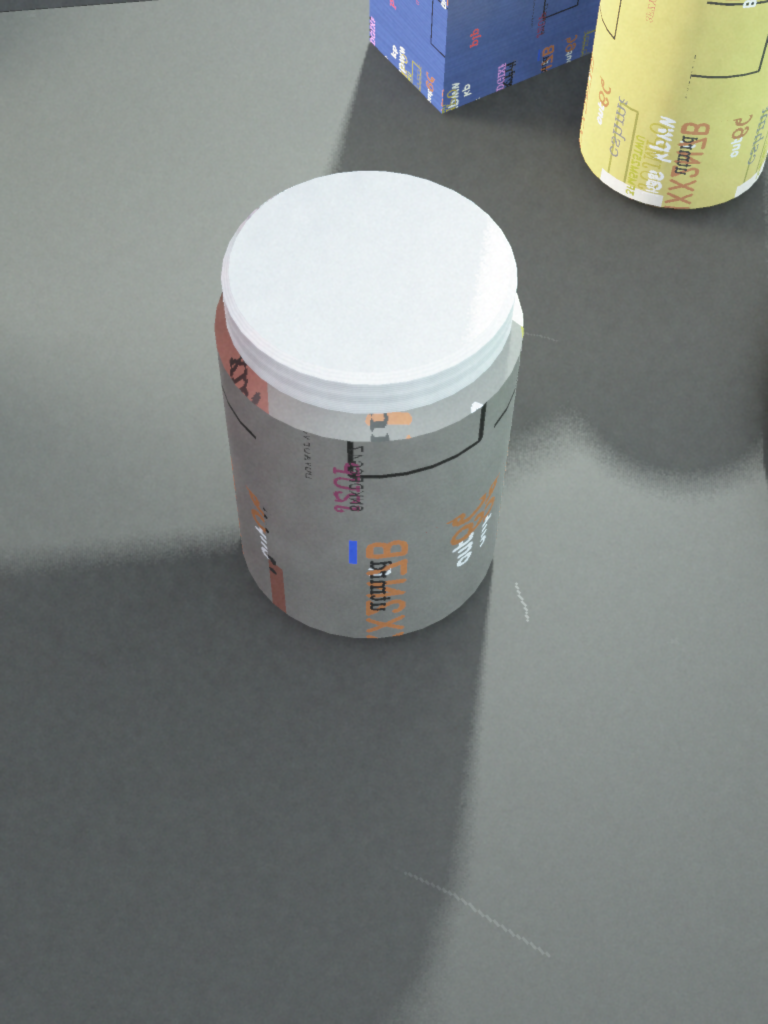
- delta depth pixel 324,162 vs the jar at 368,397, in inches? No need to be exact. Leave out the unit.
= 9
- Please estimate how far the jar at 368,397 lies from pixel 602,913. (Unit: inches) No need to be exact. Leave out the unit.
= 6
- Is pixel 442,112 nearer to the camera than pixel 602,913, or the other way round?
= pixel 602,913
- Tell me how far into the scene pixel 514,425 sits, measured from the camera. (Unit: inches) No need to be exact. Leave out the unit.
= 19
